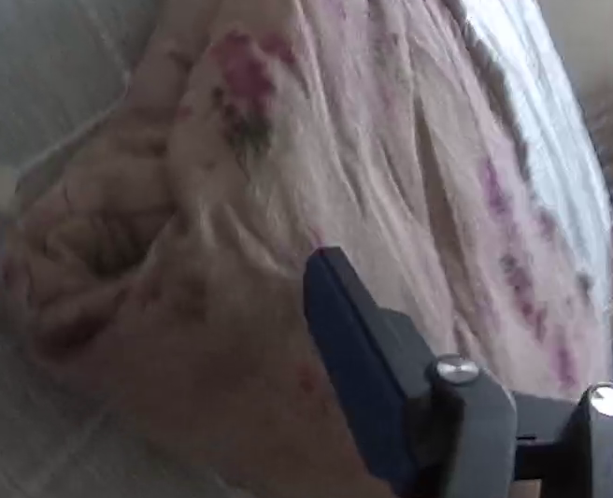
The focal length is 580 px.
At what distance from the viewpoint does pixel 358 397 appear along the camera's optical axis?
0.318ft

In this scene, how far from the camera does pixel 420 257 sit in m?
0.195

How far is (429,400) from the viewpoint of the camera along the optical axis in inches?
3.32

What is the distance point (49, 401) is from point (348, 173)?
106mm

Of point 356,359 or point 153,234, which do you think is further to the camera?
point 153,234

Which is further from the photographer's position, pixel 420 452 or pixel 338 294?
pixel 338 294

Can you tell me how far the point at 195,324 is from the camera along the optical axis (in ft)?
0.422

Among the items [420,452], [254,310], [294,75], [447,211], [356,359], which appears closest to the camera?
[420,452]

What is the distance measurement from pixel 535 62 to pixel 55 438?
112.3 centimetres

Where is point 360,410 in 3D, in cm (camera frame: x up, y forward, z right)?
(-2.8, 9.6, 1.0)

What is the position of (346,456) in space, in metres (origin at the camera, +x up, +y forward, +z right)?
(-0.058, 0.154, 0.014)

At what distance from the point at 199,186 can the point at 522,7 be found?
127.4cm

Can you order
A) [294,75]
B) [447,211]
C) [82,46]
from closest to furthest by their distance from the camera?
[294,75] → [82,46] → [447,211]

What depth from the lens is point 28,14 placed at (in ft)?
0.504

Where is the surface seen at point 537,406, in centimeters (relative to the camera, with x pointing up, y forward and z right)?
(-2.8, 8.8, 4.0)

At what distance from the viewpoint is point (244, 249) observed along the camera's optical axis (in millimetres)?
130

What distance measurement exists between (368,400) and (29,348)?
0.098m

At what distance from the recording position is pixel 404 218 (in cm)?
19.3

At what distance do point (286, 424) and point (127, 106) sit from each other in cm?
10.0

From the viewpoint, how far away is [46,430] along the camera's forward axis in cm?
14.3

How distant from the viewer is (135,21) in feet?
0.636

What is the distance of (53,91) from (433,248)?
0.471 feet
